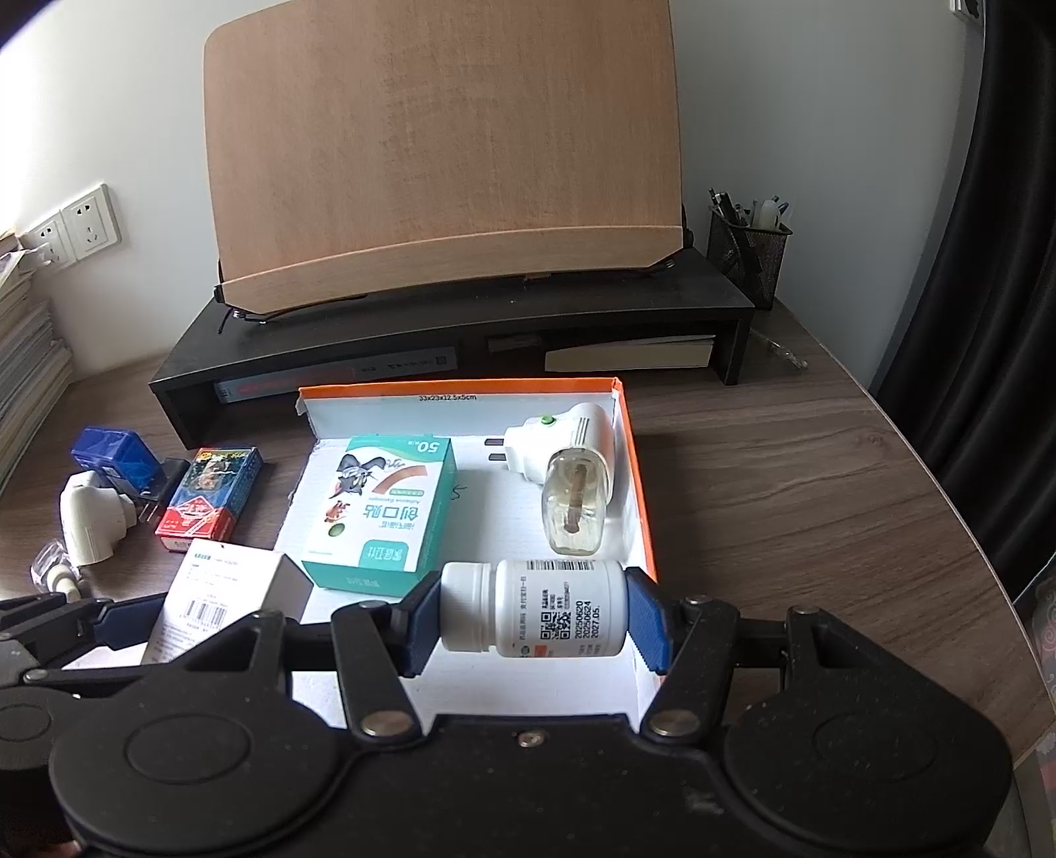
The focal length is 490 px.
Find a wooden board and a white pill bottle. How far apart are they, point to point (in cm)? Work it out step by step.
Wooden board: pixel (361, 126), depth ≈ 29.5 cm
White pill bottle: pixel (529, 609), depth ≈ 12.5 cm
Difference across the image ≈ 32.2 cm
Depth difference = 29.5 − 12.5 = 17.0 cm
Total distance = √(difference across the image² + depth difference²) = √(32.2² + 17.0²) = 36.4 cm
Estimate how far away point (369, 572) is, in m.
0.243
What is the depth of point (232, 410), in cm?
39.7
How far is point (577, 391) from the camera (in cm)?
32.3
